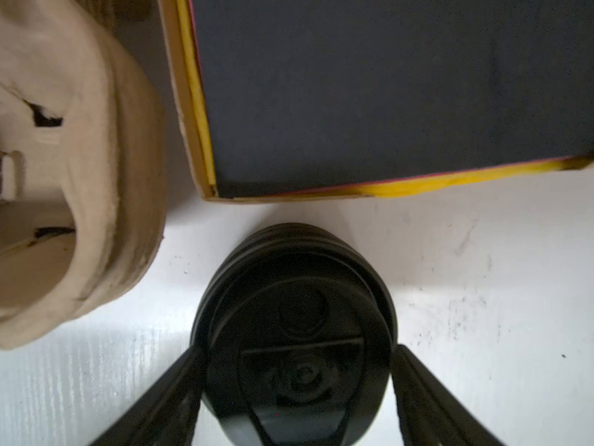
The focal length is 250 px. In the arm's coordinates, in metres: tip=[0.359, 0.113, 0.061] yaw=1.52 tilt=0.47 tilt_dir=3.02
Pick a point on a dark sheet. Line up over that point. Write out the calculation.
Dark sheet: pixel (350, 91)
Going straight down, the gripper lands at: (293, 362)
Gap right in the picture: about 0.020 m
Gap up in the picture: about 0.095 m
Picture right, in the arm's axes = (cos(yaw), sin(yaw)) = (cos(1.52), sin(1.52)) = (0.051, 0.999)
Picture up, in the arm's axes = (-sin(yaw), cos(yaw)) = (-0.999, 0.051)
Move = gap right * picture right + gap up * picture up = 0.020 * (0.051, 0.999) + 0.095 * (-0.999, 0.051) = (-0.094, 0.025) m
Goal = tip + move = (0.359, 0.113) + (-0.094, 0.025) = (0.265, 0.138) m
Length of the move = sqrt((-0.094)^2 + 0.025^2) = 0.097 m
Already lined up (within 0.02 m)? 0.097 >= 0.02, so no
